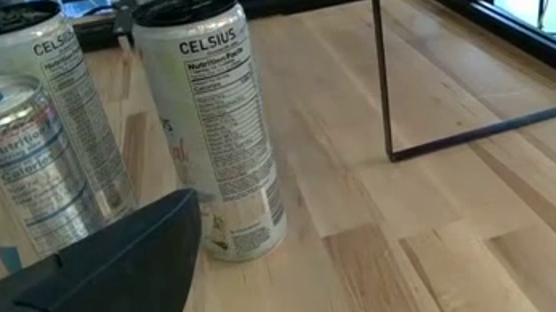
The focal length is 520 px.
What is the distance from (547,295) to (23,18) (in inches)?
12.58

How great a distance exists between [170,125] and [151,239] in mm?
205

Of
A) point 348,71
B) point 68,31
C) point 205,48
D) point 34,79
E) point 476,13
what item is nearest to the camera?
point 205,48

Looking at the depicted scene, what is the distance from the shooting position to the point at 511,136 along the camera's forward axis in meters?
0.390

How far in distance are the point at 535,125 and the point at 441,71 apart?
0.133 m

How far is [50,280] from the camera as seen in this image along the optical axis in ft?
0.226

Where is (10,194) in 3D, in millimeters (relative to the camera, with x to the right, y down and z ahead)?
(-124, 17, 263)

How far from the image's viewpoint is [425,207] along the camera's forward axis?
342mm

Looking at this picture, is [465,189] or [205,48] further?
[465,189]

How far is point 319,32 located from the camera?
2.136ft

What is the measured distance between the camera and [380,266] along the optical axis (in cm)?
30.7

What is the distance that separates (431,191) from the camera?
355 mm

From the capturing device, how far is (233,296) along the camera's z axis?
1.018ft

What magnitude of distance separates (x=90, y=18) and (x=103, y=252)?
76.7cm

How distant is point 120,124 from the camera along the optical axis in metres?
0.526

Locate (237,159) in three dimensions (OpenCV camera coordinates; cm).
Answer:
(-2.1, 0.1, 29.1)

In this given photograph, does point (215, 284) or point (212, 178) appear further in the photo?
point (215, 284)

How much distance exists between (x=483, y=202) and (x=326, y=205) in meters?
0.107

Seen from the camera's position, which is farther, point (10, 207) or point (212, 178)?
point (212, 178)

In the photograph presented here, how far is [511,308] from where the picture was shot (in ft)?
0.864

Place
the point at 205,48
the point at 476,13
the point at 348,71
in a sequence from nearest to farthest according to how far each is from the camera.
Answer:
the point at 205,48 → the point at 348,71 → the point at 476,13

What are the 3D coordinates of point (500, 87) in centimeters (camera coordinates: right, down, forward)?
(20.8, -6.4, 45.8)

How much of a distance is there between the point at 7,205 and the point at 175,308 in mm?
202
